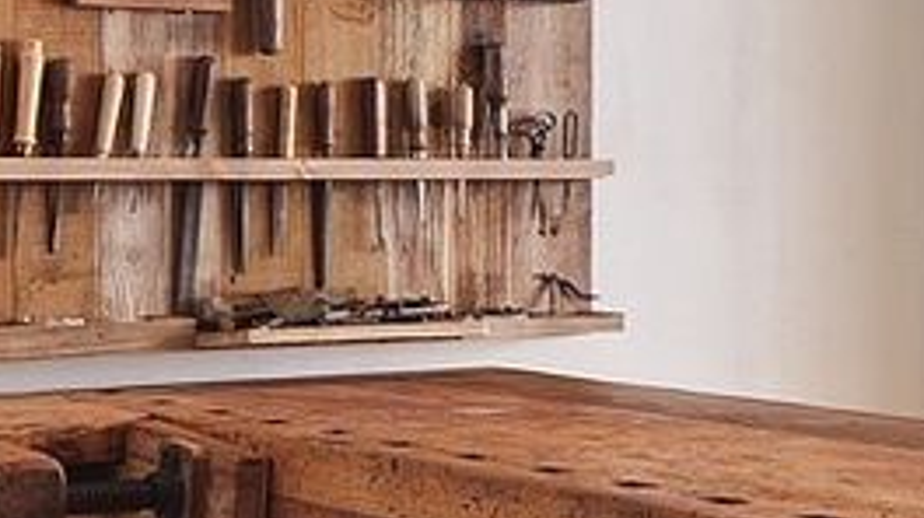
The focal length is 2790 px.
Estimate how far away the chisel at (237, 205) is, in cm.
309.4
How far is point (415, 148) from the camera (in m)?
3.254
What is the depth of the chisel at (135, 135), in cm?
299.2
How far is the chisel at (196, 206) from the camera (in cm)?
305.7
